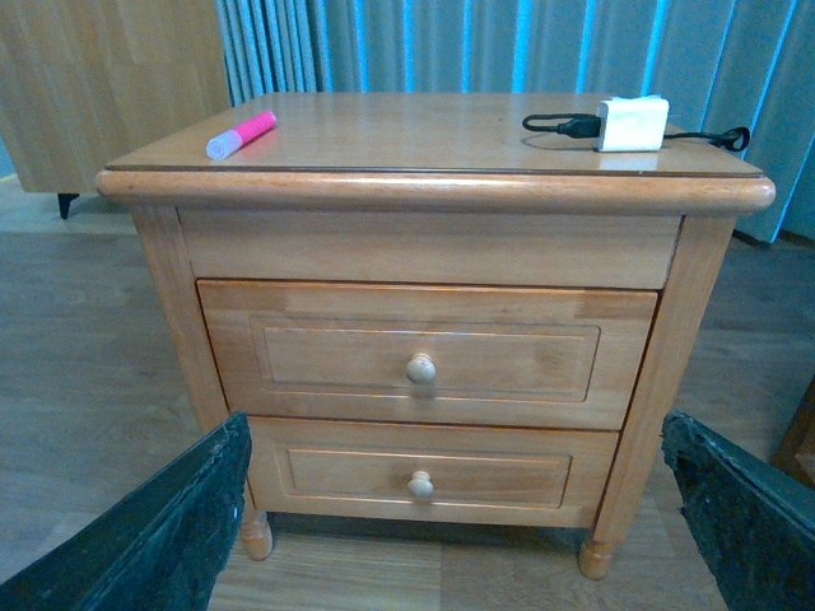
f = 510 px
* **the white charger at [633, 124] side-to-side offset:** 15.8 cm right
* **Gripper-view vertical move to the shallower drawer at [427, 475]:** down
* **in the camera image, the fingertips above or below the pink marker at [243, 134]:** below
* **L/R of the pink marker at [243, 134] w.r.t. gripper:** left
